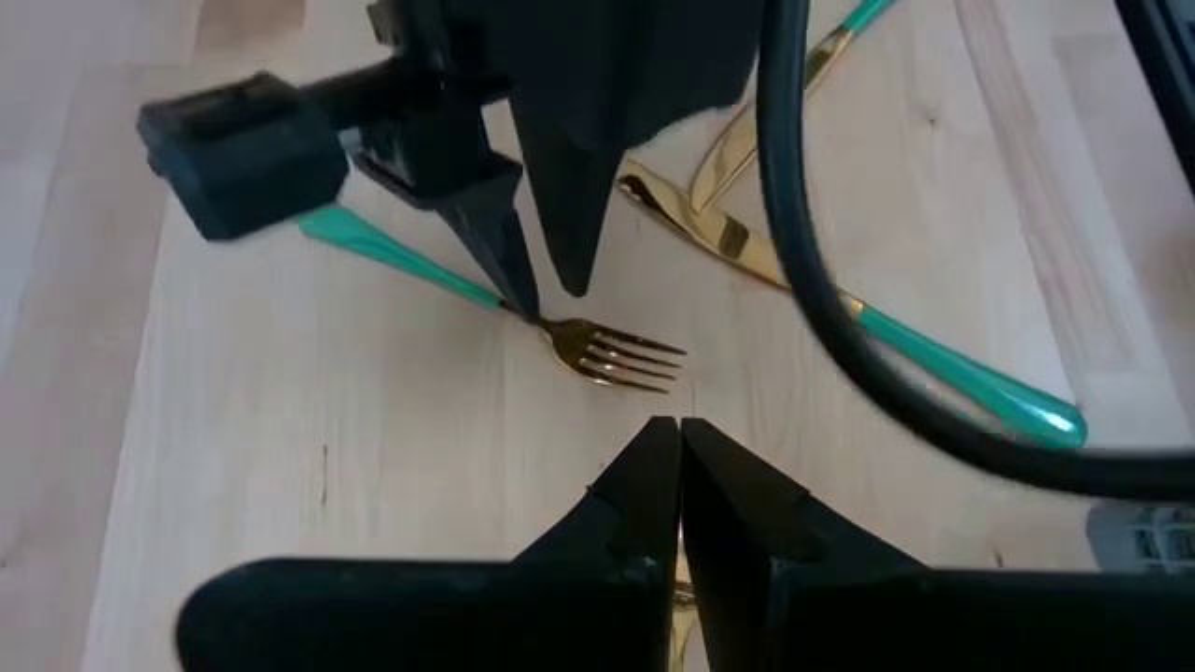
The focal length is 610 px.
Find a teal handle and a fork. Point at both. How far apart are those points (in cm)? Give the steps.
Teal handle: pixel (1031, 411), depth ~ 24.2 cm
Fork: pixel (600, 351), depth ~ 24.3 cm
Gap across the image ~ 17.6 cm
Depth gap = 24.3 - 24.2 = 0.1 cm
Straight-line distance = sqrt(gap across the image**2 + depth gap**2) = sqrt(17.6**2 + 0.1**2) = 17.6 cm
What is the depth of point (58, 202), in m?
0.25
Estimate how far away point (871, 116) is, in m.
0.29
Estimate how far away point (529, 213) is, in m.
0.26
